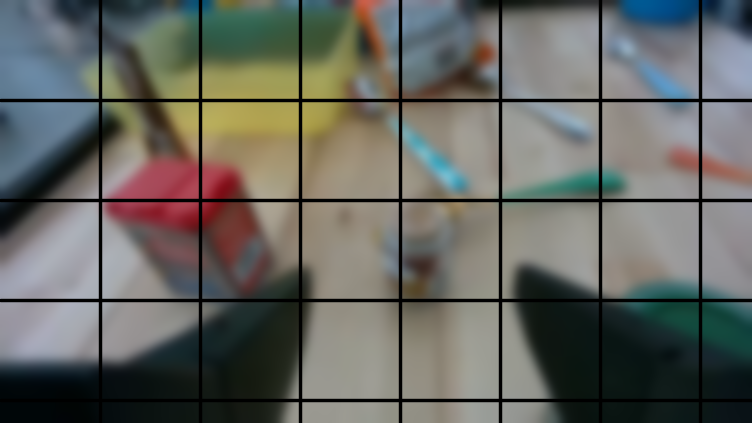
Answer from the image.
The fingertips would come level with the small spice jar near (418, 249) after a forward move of 8.6 cm.
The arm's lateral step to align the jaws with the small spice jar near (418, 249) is 1.0 cm right.
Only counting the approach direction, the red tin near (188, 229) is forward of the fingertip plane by 7.8 cm.
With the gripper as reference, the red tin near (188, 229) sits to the left.
